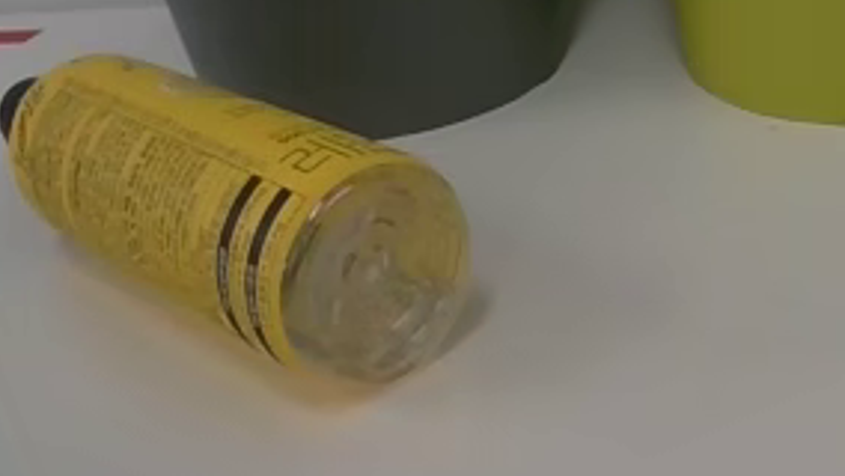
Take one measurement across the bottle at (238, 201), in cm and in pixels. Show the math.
Physical span ≈ 6.0 cm
Opposite edges: (196, 317), (273, 108)
Span in the image = √((273 − 196)² + (317 − 108)²) = 223 px
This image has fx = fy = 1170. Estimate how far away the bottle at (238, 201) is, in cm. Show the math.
Distance from the camera = focal length × physical span / span in the image = 1170 × 6.0 / 223 = 31.5 cm
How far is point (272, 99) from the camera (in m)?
0.447
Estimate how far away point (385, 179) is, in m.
0.288
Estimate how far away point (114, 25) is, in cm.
60.9
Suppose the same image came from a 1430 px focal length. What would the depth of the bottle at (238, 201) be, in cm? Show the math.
Distance from the camera = focal length × physical span / span in the image = 1430 × 6.0 / 223 = 38.5 cm
